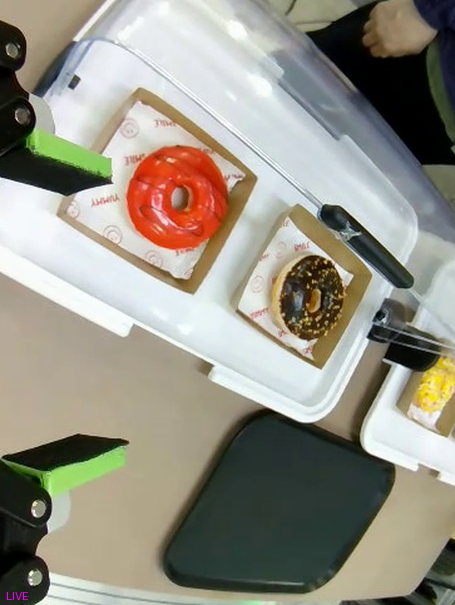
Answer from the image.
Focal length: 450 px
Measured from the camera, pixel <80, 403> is 0.42 m away.
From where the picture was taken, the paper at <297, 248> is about 0.49 m away.
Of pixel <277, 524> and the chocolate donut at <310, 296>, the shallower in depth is the chocolate donut at <310, 296>.
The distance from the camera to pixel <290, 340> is 0.50 m.
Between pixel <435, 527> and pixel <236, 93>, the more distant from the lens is pixel <435, 527>.
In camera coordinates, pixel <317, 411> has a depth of 0.53 m.
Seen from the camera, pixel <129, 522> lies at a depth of 0.46 m.
